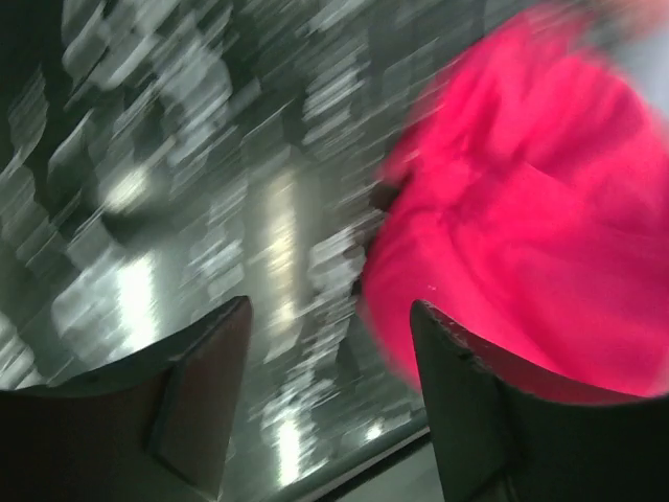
Q1. Can you tell how far the magenta t-shirt at column 523, row 209 is from the camera? Roughly is fine. Answer in a sentence. Not visible? Then just say n/a.
A1. In camera coordinates, the magenta t-shirt at column 523, row 209 has a depth of 0.35 meters.

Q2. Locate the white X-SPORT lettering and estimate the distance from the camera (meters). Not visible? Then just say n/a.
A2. n/a

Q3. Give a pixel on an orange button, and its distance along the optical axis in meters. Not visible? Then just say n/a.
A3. n/a

